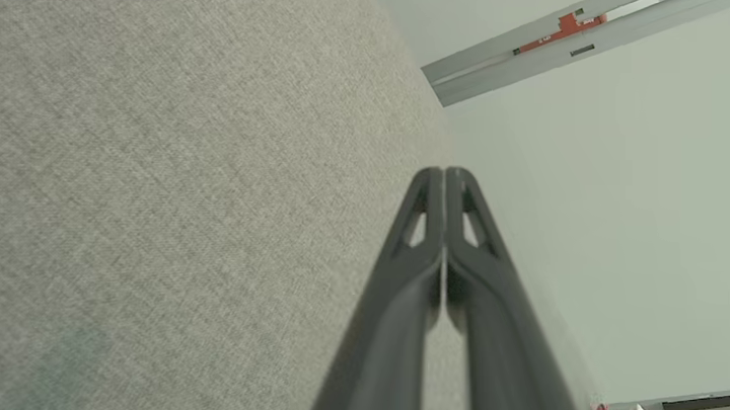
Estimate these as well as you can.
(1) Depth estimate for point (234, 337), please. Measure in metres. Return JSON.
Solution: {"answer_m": 0.195}
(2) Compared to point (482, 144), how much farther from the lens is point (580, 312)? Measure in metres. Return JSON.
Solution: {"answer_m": 0.196}
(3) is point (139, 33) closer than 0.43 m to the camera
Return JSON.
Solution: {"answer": true}
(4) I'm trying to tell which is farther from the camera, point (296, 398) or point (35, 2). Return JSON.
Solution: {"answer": "point (296, 398)"}
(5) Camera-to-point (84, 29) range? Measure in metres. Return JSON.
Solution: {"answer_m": 0.172}
